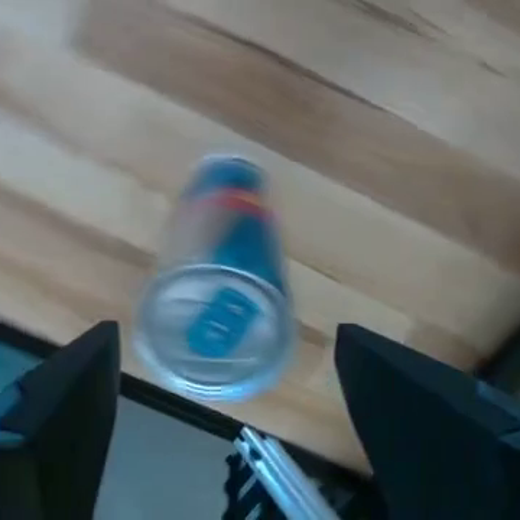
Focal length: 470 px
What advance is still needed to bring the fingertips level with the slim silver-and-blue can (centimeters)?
3.9

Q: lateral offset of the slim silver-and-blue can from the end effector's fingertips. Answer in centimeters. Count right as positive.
-0.4

